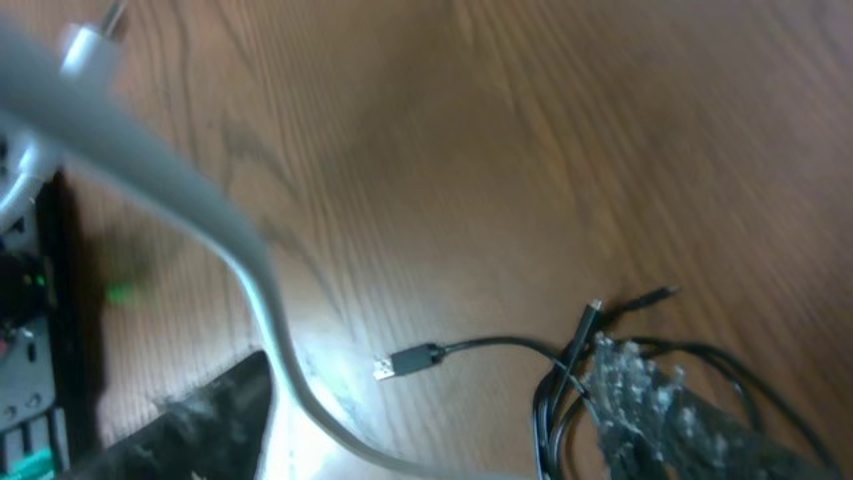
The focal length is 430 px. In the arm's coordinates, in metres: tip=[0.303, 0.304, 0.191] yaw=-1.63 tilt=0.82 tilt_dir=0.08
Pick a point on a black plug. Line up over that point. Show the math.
Black plug: at (405, 360)
Where the gripper would land: (469, 406)
Error right in the image: about -0.041 m
Error up in the image: about 0.028 m
Image right, in the arm's axes = (cos(yaw), sin(yaw)) = (cos(-1.63), sin(-1.63)) = (-0.059, -0.998)
Image up, in the arm's axes = (-sin(yaw), cos(yaw)) = (0.998, -0.059)
Move = error right * image right + error up * image up = -0.041 * (-0.059, -0.998) + 0.028 * (0.998, -0.059) = (0.030, 0.039) m
New position = tip + move = (0.303, 0.304) + (0.030, 0.039) = (0.333, 0.343) m
Distance to move = sqrt(0.030^2 + 0.039^2) = 0.049 m
Lined up to begin with (within 0.02 m)? 0.049 >= 0.02, so no
